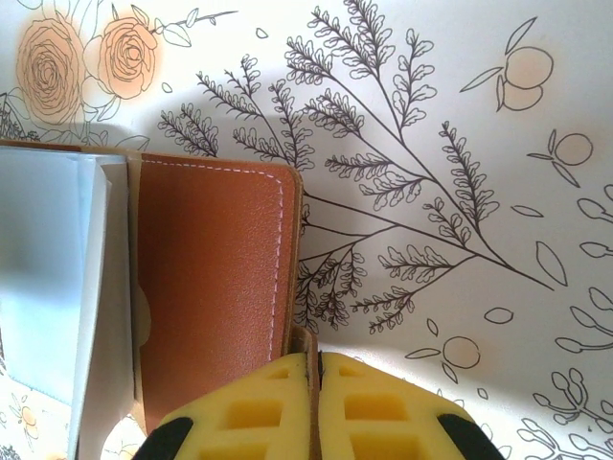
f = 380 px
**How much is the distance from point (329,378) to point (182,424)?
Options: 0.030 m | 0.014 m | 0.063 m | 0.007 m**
0.030 m

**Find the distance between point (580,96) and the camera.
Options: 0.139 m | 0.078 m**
0.078 m

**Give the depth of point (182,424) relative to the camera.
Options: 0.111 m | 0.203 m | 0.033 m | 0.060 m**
0.060 m

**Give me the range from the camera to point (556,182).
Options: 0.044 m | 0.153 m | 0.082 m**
0.082 m

